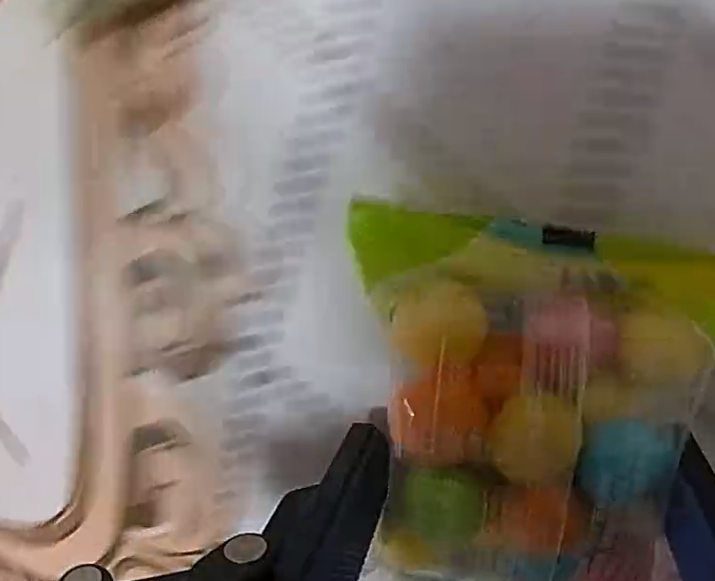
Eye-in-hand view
Give the depth of the point at (386, 562) relative to the camera.
Around 9.6 centimetres.

distance from camera to the point at (472, 139)?
Around 8.5 centimetres.

distance from the point at (707, 312) to the point at (386, 562)?
Around 6.9 centimetres.

